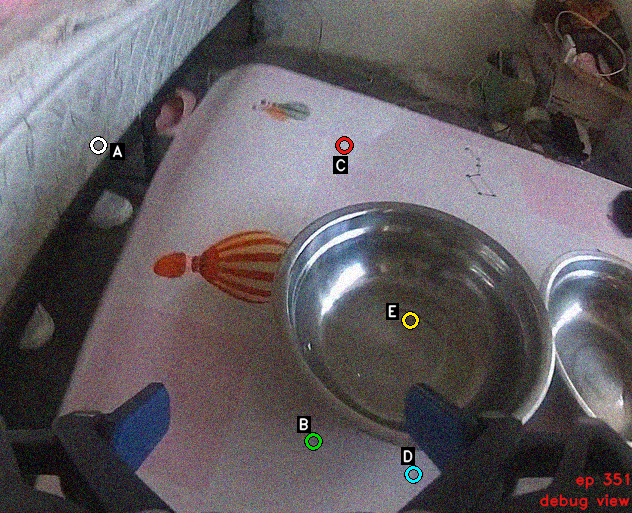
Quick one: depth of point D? ~8.8 in
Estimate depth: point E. ~11.1 in
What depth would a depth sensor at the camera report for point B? ~9.0 in
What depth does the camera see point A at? ~25.6 in
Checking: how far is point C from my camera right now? ~16.3 in
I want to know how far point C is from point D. ~11.6 in
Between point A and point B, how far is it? ~24.2 in
